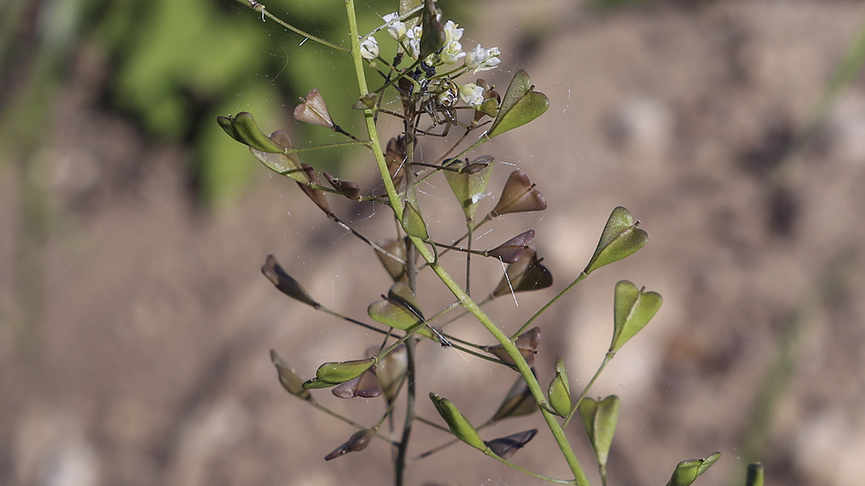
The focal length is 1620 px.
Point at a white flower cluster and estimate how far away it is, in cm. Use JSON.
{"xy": [442, 56], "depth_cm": 15.4}
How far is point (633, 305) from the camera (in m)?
0.162
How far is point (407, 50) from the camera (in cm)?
15.1
